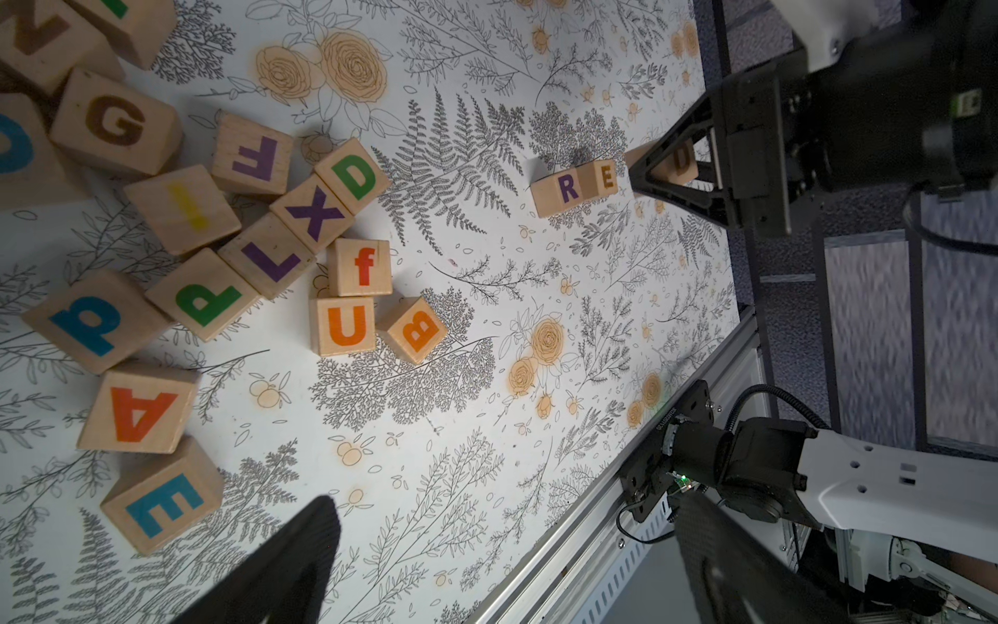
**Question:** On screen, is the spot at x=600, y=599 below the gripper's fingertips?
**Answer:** Yes

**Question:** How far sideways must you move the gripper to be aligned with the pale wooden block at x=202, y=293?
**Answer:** Left: 13.5 cm

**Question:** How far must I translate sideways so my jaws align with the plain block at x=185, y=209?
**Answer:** Left: 13.9 cm

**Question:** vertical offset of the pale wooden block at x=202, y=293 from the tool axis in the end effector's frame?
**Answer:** Up: 2.4 cm

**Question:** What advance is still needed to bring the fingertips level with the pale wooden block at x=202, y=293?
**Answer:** 8.1 cm

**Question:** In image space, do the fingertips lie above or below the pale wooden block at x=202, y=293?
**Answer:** Below

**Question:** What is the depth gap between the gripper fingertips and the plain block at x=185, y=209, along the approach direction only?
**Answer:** 9.3 cm

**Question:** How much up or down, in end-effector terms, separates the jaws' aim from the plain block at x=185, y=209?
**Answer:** Up: 5.6 cm

